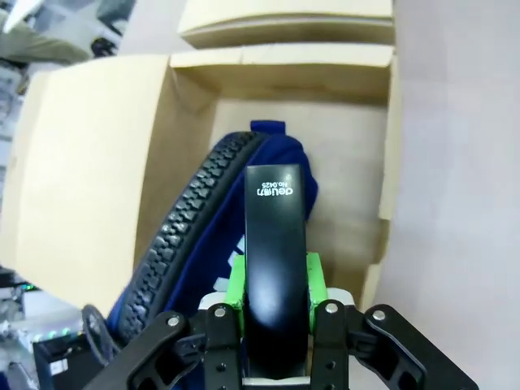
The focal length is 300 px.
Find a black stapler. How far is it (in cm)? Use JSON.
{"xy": [276, 243], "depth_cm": 12.5}
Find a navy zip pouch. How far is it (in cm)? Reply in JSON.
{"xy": [212, 236], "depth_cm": 16.1}
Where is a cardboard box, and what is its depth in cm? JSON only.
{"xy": [97, 178], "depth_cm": 23.4}
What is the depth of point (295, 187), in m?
0.131
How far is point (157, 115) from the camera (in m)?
0.232
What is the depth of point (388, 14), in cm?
15.5
